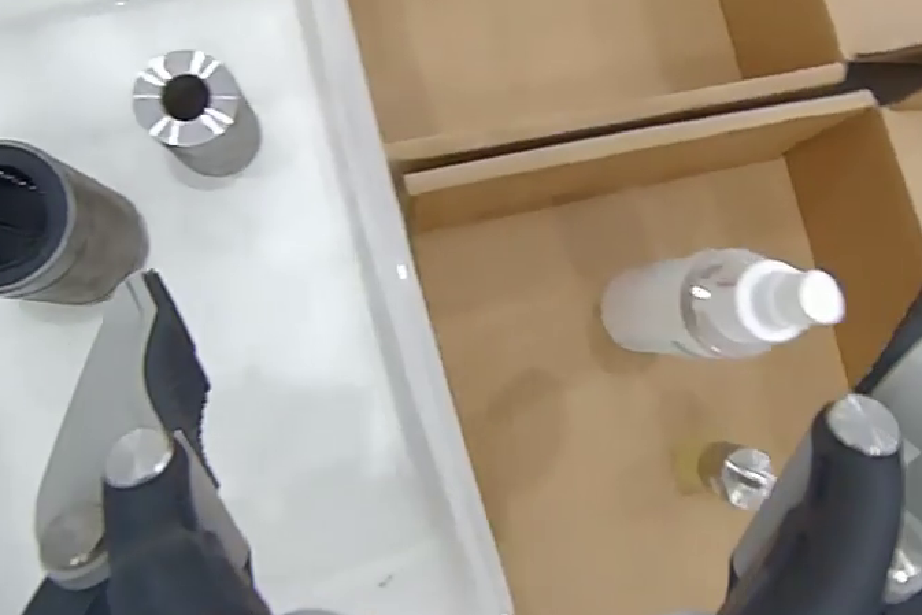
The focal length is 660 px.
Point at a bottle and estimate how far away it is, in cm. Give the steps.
Pixel: (719, 300)
Edges: (722, 249), (722, 356)
Size in pixels = 356 − 249 = 107 px
Physical size ≈ 3.6 cm
Distance = focal length × physical size ÷ size in pixels = 660 × 3.6 ÷ 107 = 22.2 cm
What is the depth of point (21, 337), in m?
0.266
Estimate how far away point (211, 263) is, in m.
0.285
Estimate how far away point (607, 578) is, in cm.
29.3
